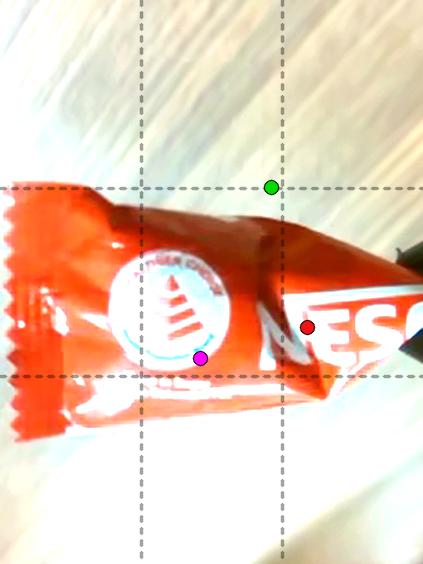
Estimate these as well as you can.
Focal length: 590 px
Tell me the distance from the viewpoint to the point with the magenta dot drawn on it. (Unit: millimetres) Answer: 75
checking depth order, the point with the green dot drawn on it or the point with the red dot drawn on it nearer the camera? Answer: point with the red dot drawn on it
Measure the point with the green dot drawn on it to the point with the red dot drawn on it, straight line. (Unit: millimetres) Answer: 129
